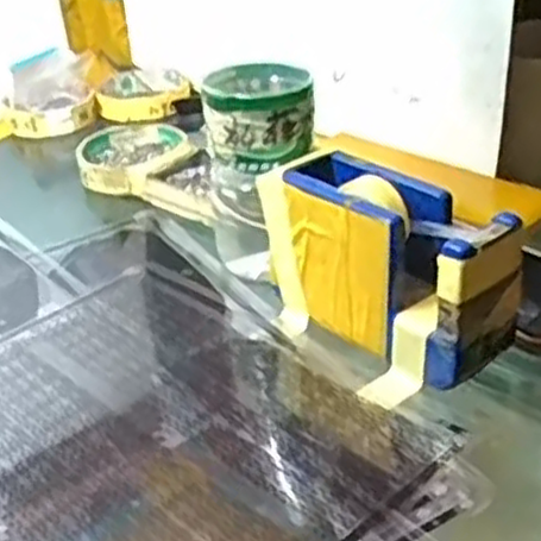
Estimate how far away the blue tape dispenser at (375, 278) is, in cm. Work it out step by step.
Opposite edges: (271, 271), (521, 271)
Actual size ≈ 12.5 cm
Size in the image = 521 - 271 = 250 px
Focal length ≈ 860 px
Depth = focal length * actual size / size in the image = 860 * 12.5 / 250 = 43.0 cm
